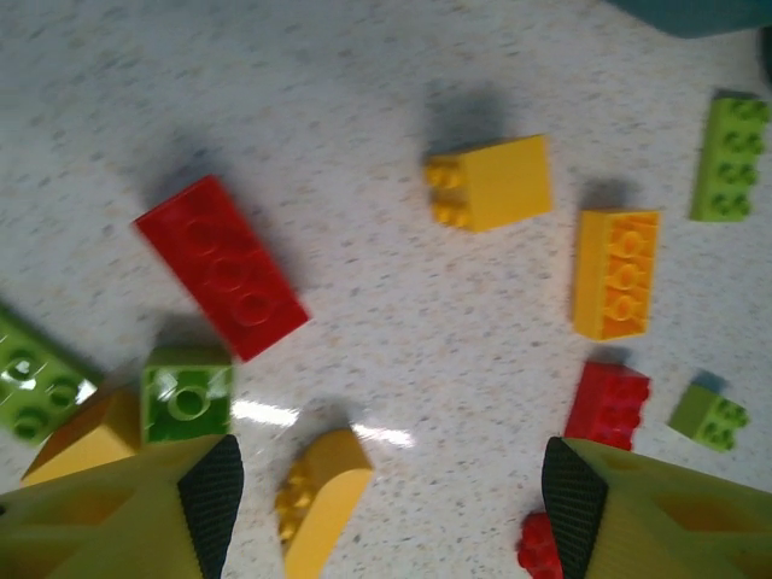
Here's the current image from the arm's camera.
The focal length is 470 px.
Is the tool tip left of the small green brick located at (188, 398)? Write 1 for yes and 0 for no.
0
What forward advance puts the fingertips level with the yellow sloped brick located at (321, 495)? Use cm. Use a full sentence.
The forward offset of the yellow sloped brick located at (321, 495) from the gripper's fingertips along the tool axis is 6.4 cm.
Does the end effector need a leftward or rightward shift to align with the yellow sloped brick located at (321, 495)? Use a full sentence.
For alignment with the yellow sloped brick located at (321, 495), the direction of travel is left.
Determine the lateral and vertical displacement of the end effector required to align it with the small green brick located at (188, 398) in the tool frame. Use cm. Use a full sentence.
The in-plane displacement from the gripper axis to the small green brick located at (188, 398) amounts to 7.7 cm to the left and 4.4 cm down.
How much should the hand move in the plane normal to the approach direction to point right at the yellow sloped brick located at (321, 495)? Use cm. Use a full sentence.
To center the yellow sloped brick located at (321, 495) on the tool axis, the gripper moves 2.9 cm to the left and 9.0 cm down.
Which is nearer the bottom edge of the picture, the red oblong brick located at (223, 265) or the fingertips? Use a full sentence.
The fingertips are nearer the bottom of the picture than the red oblong brick located at (223, 265).
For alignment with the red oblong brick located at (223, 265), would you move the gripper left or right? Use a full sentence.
For alignment with the red oblong brick located at (223, 265), the direction of travel is left.
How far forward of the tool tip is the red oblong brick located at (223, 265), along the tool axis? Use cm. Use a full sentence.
The forward distance from the fingertips along the tool axis to the red oblong brick located at (223, 265) is 8.4 cm.
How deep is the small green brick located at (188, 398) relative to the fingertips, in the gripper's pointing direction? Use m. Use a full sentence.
Depth-wise, along the approach, the small green brick located at (188, 398) lies in front of the fingers by 0.069 m.
